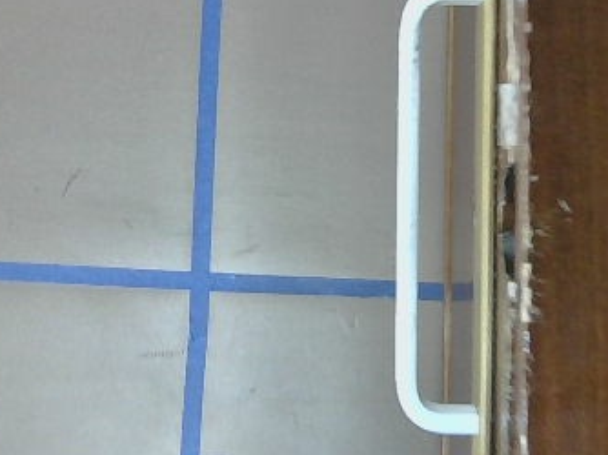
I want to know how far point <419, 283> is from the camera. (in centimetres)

The estimated depth of point <419, 283> from the camera is 46.9 cm.

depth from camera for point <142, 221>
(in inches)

From where the picture was taken, point <142, 221> is about 18.5 in away.

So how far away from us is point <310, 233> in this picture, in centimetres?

Looking through the camera, point <310, 233> is about 46.9 cm away.

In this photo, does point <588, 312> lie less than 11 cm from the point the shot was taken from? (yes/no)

No.

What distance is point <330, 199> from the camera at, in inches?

From the lens, point <330, 199> is about 18.4 in away.

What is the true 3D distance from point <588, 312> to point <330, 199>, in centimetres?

As the crow flies, point <588, 312> to point <330, 199> is 22.6 cm.

